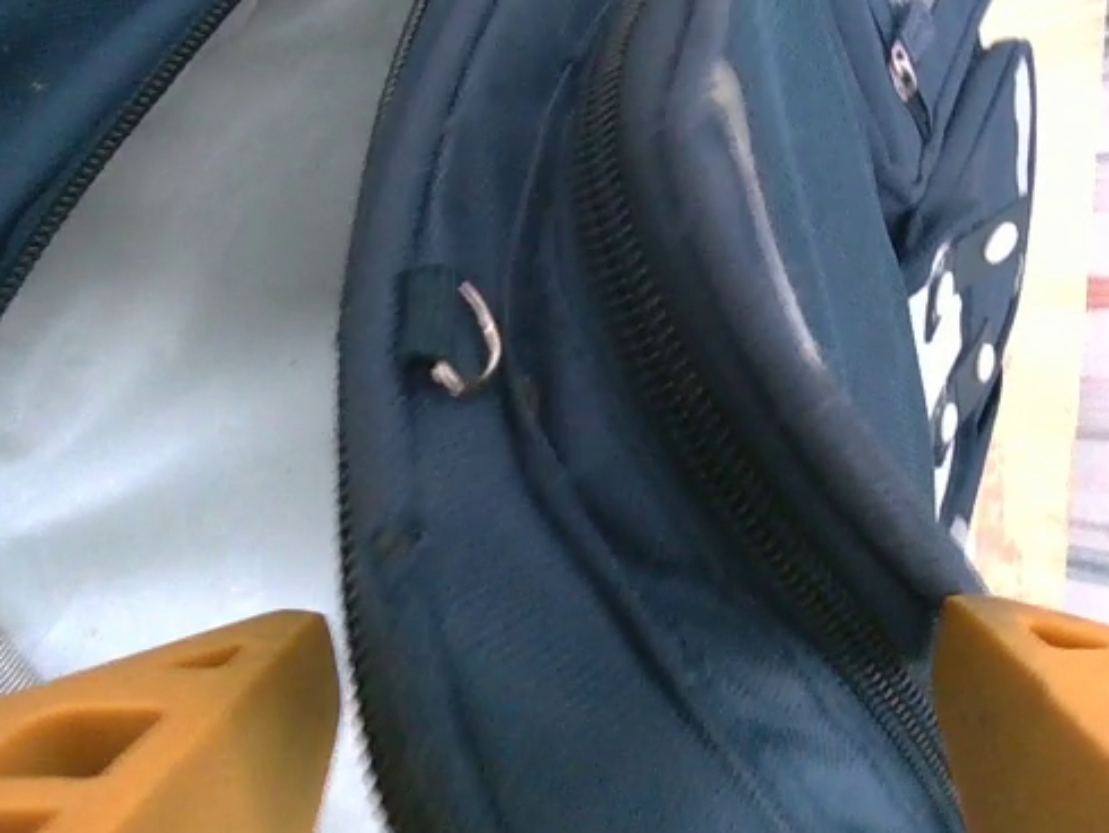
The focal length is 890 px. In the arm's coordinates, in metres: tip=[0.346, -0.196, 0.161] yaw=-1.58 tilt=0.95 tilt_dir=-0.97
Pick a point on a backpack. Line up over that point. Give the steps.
Backpack: pixel (652, 460)
Going straight down, the gripper lands at: (639, 652)
Offset right in the image ≈ 0.005 m
Offset up in the image ≈ 0.020 m
Image right, in the arm's axes = (cos(yaw), sin(yaw)) = (cos(-1.58), sin(-1.58)) = (-0.009, -1.000)
Image up, in the arm's axes = (-sin(yaw), cos(yaw)) = (1.000, -0.009)
Move = offset right × image right + offset up × image up = 0.005 × (-0.009, -1.000) + 0.020 × (1.000, -0.009) = (0.020, -0.005) m
New position = tip + move = (0.346, -0.196) + (0.020, -0.005) = (0.366, -0.201) m
Length of the move = √(0.020² + (-0.005)²) = 0.021 m
Lined up already (within 0.02 m)? 0.021 ≥ 0.02, so no
